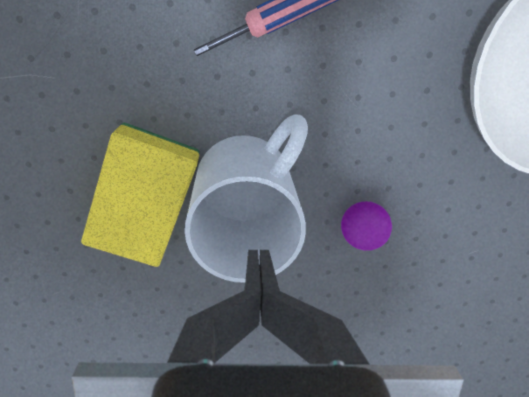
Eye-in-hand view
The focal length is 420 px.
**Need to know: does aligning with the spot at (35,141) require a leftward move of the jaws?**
yes

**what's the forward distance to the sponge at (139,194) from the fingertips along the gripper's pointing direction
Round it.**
Around 13 cm to go.

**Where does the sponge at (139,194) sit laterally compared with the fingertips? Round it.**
It's 8 cm to the left.

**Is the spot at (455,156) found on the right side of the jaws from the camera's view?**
yes

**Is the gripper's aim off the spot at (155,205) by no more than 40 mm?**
no

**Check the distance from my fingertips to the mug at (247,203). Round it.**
That's about 17 cm.

